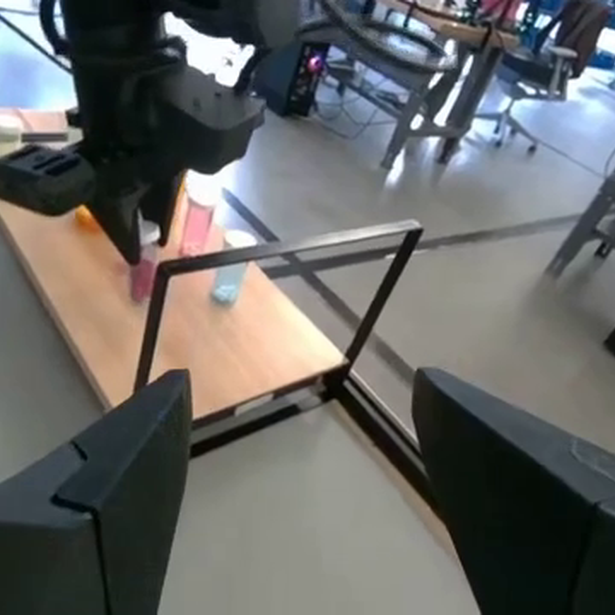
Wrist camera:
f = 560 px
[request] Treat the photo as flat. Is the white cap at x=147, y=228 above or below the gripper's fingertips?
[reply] above
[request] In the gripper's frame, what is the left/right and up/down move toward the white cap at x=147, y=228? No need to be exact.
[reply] left 9 cm, then down 3 cm
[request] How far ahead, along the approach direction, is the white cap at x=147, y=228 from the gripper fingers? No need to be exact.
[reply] 29 cm
